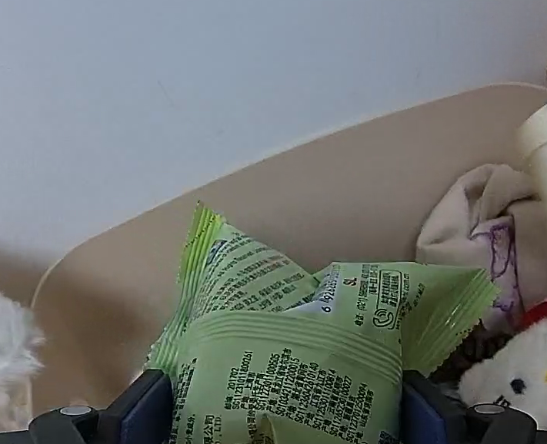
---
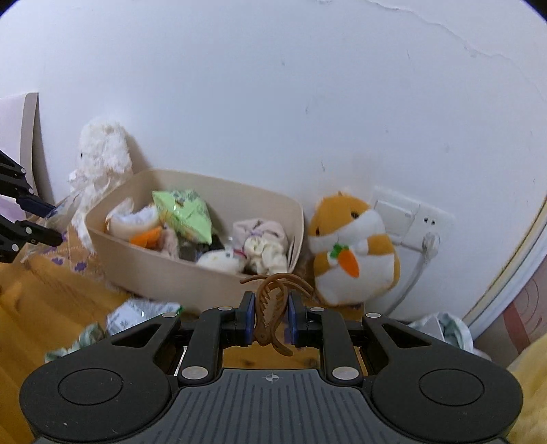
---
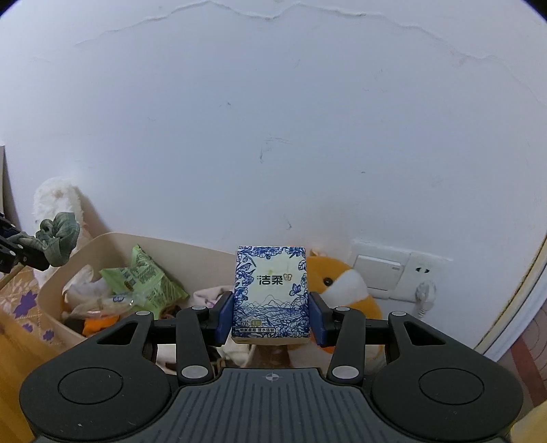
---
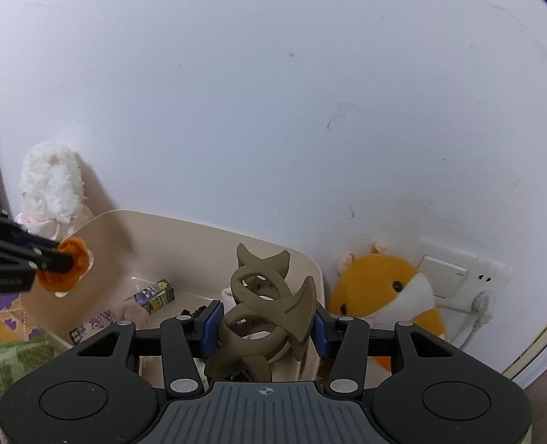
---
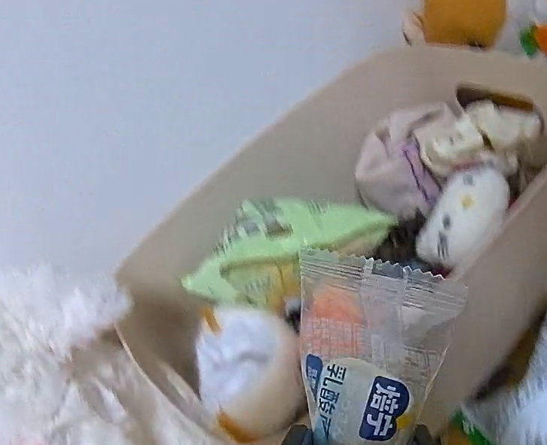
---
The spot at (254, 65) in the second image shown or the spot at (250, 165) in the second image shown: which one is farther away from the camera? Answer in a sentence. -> Comparing how far the spot at (254, 65) in the second image shown and the spot at (250, 165) in the second image shown are from the camera, the farther is the spot at (250, 165) in the second image shown.
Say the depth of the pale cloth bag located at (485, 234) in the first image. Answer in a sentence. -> From where the picture was taken, the pale cloth bag located at (485, 234) in the first image is about 29.2cm away.
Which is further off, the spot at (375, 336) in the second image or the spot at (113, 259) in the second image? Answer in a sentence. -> Comparing how far the spot at (375, 336) in the second image and the spot at (113, 259) in the second image are from the camera, the farther is the spot at (113, 259) in the second image.
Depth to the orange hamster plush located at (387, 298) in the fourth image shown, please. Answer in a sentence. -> The orange hamster plush located at (387, 298) in the fourth image shown appears at a camera distance of 22.7cm.
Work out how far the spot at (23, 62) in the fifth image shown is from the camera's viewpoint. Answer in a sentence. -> The camera is separated from the spot at (23, 62) in the fifth image shown by 30.3cm.
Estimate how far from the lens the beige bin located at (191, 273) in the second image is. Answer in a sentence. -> Along the camera's viewing axis, the beige bin located at (191, 273) in the second image is 26.2cm out.
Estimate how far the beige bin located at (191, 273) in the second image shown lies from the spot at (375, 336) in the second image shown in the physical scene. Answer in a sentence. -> The distance separating the spot at (375, 336) in the second image shown and the beige bin located at (191, 273) in the second image shown is roughly 22.1cm.
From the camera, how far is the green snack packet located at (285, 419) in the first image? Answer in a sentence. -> Relative to the camera, the green snack packet located at (285, 419) in the first image sits at a depth of 11.8cm.
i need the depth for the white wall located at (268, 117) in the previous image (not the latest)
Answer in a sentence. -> The photo places the white wall located at (268, 117) in the previous image (not the latest) at a depth of 24.5cm.
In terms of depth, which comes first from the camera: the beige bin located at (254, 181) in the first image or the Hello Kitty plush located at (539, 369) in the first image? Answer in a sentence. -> Looking at the beige bin located at (254, 181) in the first image and the Hello Kitty plush located at (539, 369) in the first image, the camera sits closer to the Hello Kitty plush.
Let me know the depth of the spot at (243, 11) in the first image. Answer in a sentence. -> From the lens, the spot at (243, 11) in the first image is about 23.9cm away.
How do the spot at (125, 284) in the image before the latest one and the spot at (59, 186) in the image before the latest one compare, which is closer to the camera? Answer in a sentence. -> Out of the spot at (125, 284) in the image before the latest one and the spot at (59, 186) in the image before the latest one, closest to the camera is the spot at (59, 186) in the image before the latest one.
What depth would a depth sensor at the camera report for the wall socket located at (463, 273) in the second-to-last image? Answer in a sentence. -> Looking through the camera, the wall socket located at (463, 273) in the second-to-last image is about 26.7cm away.
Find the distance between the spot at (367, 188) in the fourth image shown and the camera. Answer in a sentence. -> From where the picture was taken, the spot at (367, 188) in the fourth image shown is about 25.8cm away.
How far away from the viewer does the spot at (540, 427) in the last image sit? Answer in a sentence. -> The camera is separated from the spot at (540, 427) in the last image by 22.8cm.
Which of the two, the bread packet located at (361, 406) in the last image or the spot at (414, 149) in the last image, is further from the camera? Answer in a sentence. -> Of the bread packet located at (361, 406) in the last image and the spot at (414, 149) in the last image, the one farther from the camera is the spot at (414, 149) in the last image.
